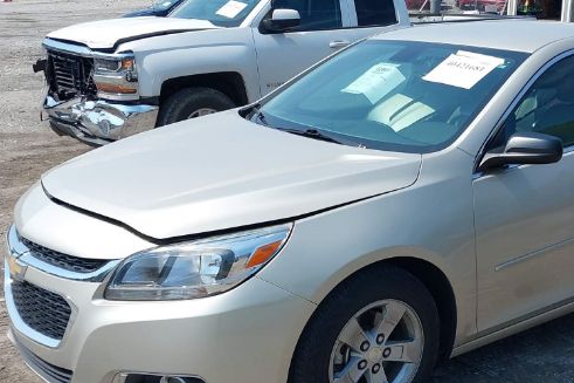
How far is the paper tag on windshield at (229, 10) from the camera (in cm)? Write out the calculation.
Opposite edges: (216, 13), (246, 4)
Real size ≈ 33.7 cm
Apparent size = √((246 - 216)² + (13 - 4)²) = 31 px
Focal length ≈ 800 px
Distance = focal length × real size / apparent size = 800 × 33.7 / 31 = 869.7 cm
